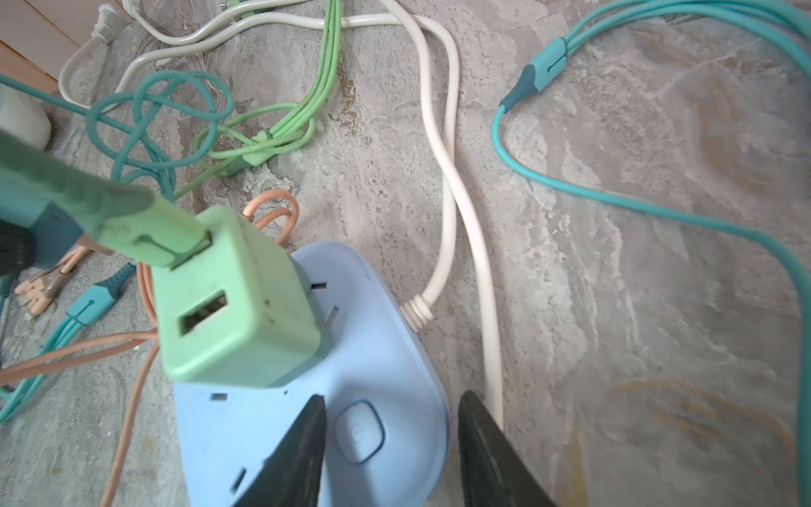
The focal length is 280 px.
The end effector reaches the blue power strip near (376, 379) with its fingertips after moving 0.2 centimetres to the left, 0.6 centimetres up and 0.6 centimetres forward.
The fingertips will meet the light green plastic cube plug near (243, 331) after a gripper-frame move of 3.0 centimetres to the left, 4.4 centimetres up and 1.3 centimetres back.
